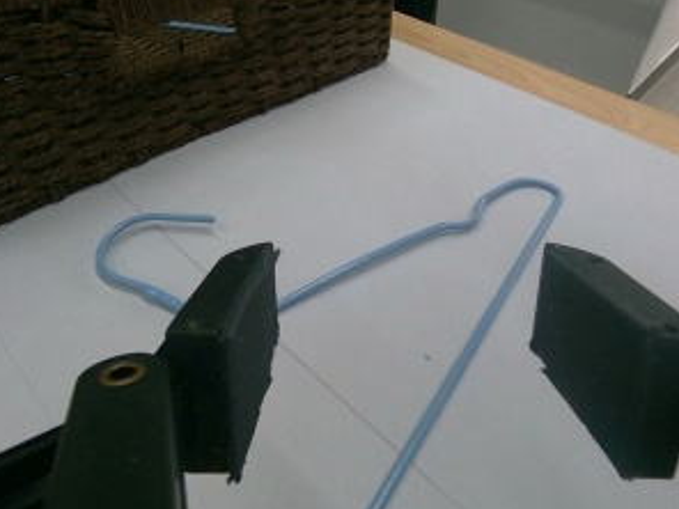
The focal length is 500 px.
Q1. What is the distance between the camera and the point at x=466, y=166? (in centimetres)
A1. 33.0 cm

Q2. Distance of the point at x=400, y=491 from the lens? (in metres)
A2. 0.187 m

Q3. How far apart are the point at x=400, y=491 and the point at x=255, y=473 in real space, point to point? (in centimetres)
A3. 5.6 cm

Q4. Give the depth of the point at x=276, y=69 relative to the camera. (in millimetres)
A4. 363 mm

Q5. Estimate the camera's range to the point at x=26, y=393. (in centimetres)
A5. 21.8 cm

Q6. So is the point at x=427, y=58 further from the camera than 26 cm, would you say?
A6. Yes

